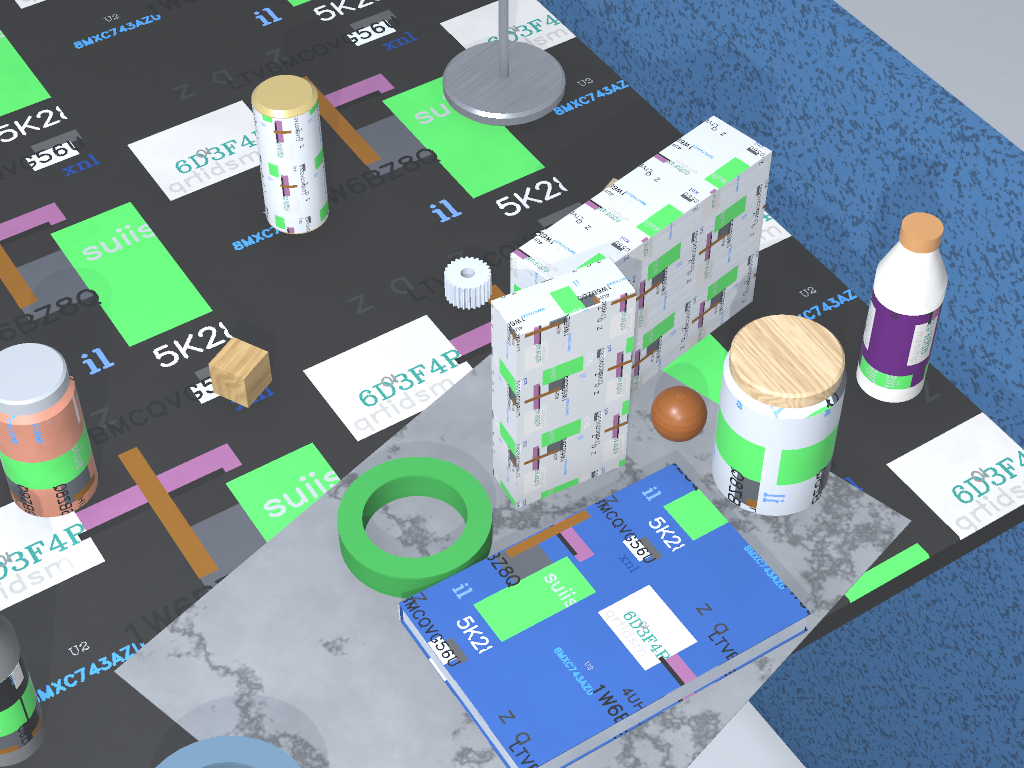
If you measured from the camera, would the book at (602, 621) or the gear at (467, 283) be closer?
The book.
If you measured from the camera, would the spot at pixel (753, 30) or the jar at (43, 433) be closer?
The jar at (43, 433).
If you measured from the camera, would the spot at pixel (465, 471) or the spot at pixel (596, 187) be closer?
The spot at pixel (465, 471).
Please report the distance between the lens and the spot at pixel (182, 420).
1.47 m.
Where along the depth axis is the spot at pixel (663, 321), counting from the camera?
1.46 m.
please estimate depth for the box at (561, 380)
1.33 m.
